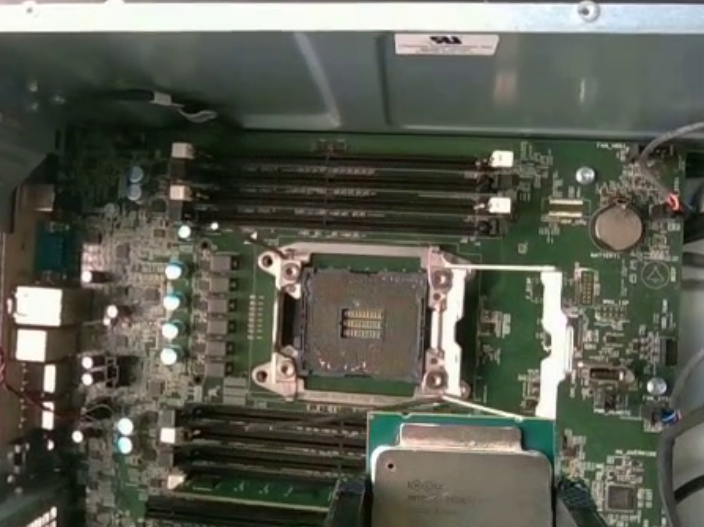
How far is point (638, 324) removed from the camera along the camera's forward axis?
28.2cm

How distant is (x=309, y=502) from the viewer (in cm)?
29.2

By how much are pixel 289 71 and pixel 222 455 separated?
180mm

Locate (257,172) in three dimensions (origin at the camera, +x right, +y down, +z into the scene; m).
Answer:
(-0.045, -0.043, 0.296)

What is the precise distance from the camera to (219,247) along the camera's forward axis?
0.982ft

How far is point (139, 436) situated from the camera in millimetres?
301

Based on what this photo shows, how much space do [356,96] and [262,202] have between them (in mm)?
77

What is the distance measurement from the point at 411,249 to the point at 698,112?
0.414 ft

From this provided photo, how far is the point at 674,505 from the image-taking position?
0.27 meters

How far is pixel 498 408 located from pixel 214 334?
13.6 centimetres

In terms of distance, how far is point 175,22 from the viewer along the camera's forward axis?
0.15m

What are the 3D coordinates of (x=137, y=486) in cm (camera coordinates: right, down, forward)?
(-10.5, 11.0, 30.1)

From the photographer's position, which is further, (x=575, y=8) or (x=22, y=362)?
(x=22, y=362)

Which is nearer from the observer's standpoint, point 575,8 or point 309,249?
point 575,8

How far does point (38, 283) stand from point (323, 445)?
0.15 meters

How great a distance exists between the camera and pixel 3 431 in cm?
27.9

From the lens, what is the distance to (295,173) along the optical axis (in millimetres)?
295

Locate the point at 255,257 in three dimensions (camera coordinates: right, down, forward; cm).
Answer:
(-4.6, -0.3, 29.8)

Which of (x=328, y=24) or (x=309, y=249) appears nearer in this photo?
(x=328, y=24)

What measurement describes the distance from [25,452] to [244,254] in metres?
0.14

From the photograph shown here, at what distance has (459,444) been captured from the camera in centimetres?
15.4
